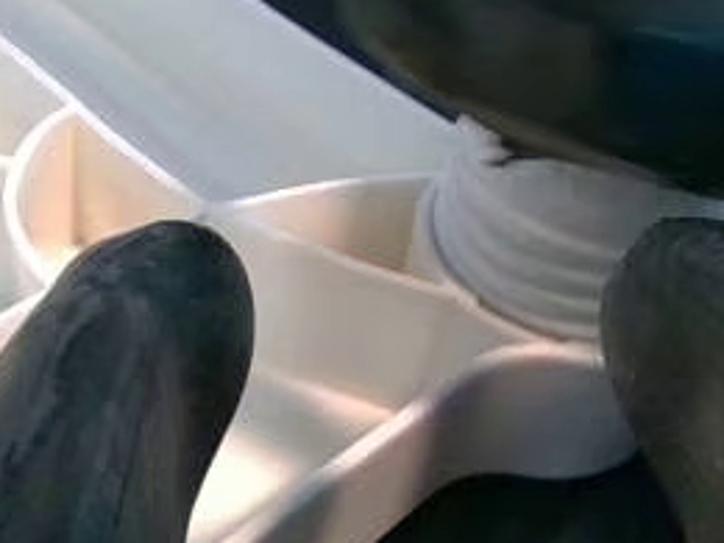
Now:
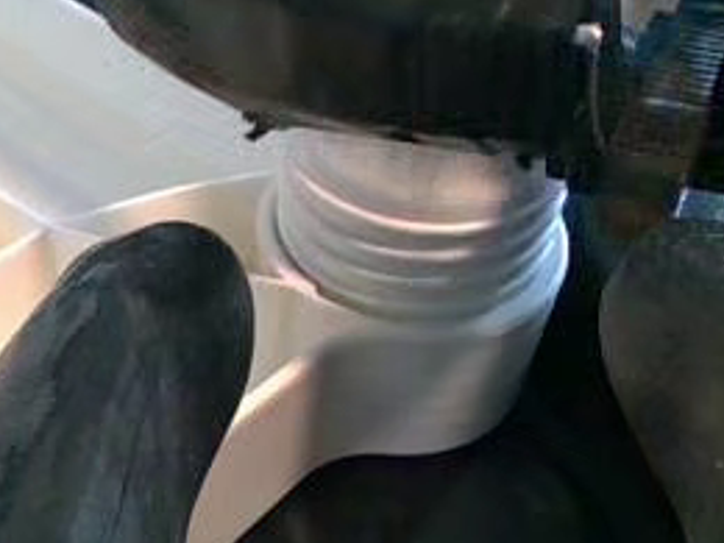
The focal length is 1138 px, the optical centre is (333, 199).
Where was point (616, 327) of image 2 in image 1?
on the gripper
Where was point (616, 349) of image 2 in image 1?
on the gripper
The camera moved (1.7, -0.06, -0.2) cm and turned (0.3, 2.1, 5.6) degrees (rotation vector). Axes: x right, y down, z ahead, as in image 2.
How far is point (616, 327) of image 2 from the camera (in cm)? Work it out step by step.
In image 1: it moves with the camera, so can't triangulate
Depth ≈ 9.8 cm
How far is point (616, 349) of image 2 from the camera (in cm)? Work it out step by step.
In image 1: it moves with the camera, so can't triangulate
Depth ≈ 9.8 cm
